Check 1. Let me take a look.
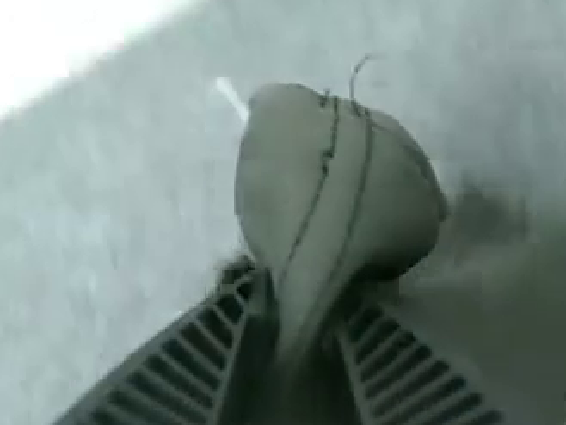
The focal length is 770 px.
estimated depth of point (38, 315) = 444 mm
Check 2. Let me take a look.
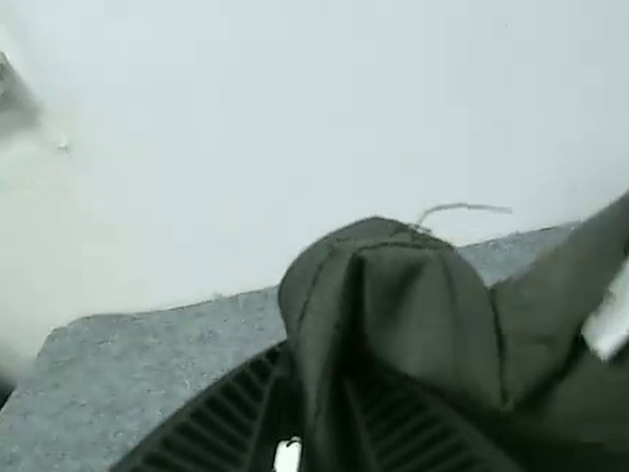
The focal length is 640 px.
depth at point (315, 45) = 483 mm
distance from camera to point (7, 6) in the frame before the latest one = 458 mm
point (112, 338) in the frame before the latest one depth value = 424 mm
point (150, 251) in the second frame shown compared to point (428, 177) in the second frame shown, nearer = Point (428, 177) in the second frame shown
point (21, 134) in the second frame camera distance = 557 mm
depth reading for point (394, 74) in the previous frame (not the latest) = 439 mm
